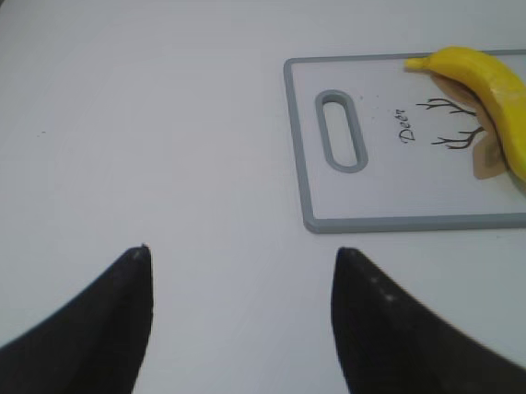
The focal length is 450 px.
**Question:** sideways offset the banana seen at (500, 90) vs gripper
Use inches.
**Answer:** From here, 10.0 inches to the right.

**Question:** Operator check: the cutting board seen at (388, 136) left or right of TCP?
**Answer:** I'd say right.

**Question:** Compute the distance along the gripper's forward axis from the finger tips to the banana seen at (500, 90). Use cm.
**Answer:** 33.6 centimetres.

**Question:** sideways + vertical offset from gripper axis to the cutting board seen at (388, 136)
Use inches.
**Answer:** Go 5.8 inches to the right and 2.4 inches down.

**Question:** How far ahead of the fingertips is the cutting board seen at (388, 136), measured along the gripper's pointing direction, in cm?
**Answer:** 32.8 centimetres from the fingertips.

